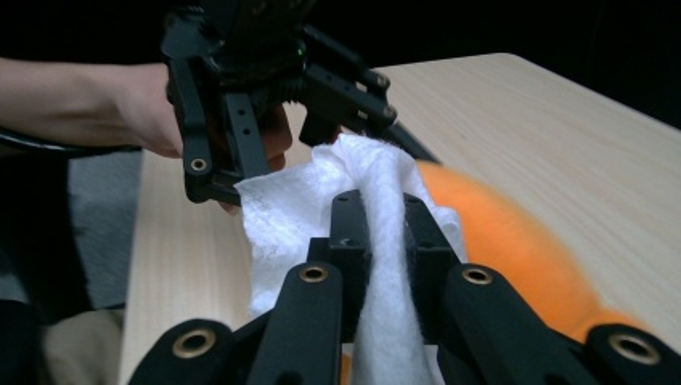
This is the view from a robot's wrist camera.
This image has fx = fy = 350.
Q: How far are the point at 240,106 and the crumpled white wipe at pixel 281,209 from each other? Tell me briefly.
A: It comes to 7.3 cm.
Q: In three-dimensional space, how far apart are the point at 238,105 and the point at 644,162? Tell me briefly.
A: Just about 42.6 cm.
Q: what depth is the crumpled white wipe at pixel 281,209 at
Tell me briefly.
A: Its depth is about 9.5 cm.
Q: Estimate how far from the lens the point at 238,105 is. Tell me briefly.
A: 14.9 cm.
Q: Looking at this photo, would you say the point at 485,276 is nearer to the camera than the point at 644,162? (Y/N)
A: Y
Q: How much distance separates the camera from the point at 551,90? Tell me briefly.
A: About 50.3 cm.
